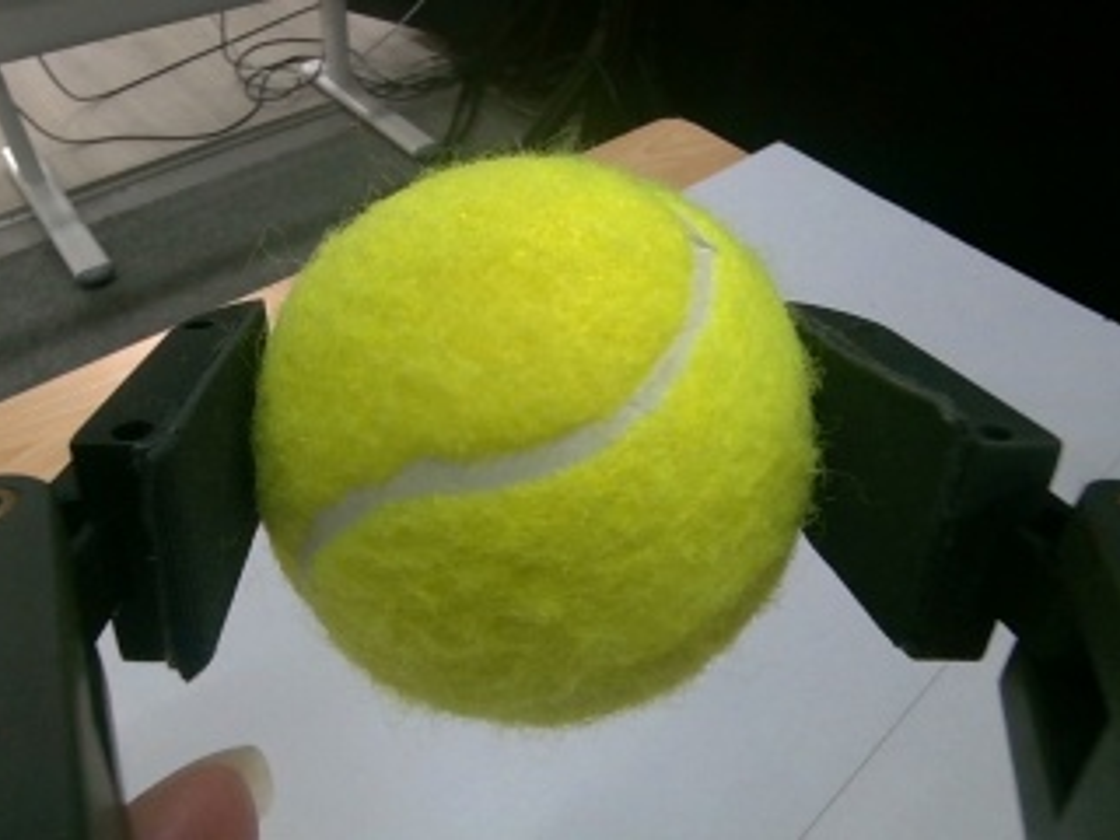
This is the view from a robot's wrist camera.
- Width of the tennis ball at (537, 456) please. Answer in cm. Answer in a sentence.
- Side to side, the width of the tennis ball at (537, 456) is about 6.7 cm.
